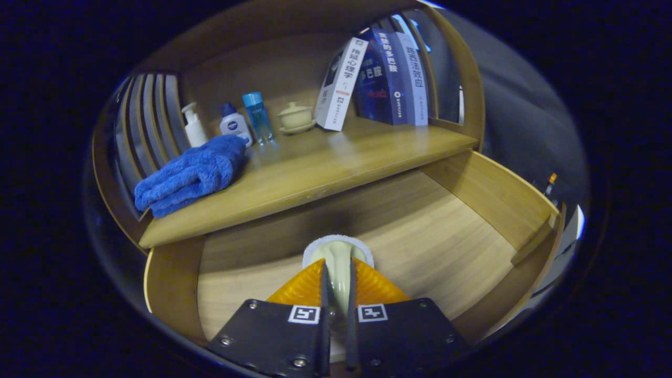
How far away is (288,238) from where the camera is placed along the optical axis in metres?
0.241

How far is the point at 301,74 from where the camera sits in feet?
1.075

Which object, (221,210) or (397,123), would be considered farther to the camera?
(397,123)

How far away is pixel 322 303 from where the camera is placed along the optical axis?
7.4cm

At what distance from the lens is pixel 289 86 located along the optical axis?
33.9 cm

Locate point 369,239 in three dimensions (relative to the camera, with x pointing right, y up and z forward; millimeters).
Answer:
(39, -68, 223)

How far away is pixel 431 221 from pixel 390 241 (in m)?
0.075

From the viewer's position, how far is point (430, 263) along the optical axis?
17.7cm

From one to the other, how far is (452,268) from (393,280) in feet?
0.262

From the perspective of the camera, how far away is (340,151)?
204 mm

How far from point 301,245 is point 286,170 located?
122 mm

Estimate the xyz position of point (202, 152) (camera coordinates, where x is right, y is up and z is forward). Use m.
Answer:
(-0.158, 0.057, 0.145)

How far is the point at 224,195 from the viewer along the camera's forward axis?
6.23 inches

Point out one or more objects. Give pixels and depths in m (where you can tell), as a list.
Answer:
- lidded cream cup [295, 116]: 0.303 m
- countertop [336, 163]: 0.177 m
- brush [338, 254]: 0.142 m
- clear blue bottle [258, 116]
- blue cap [228, 109]: 0.271 m
- wooden drawer [489, 189]

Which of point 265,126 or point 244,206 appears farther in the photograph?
point 265,126

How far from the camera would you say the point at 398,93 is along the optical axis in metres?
0.248

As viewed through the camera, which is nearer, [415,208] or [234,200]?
[234,200]

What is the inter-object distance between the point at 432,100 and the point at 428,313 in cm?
34.9
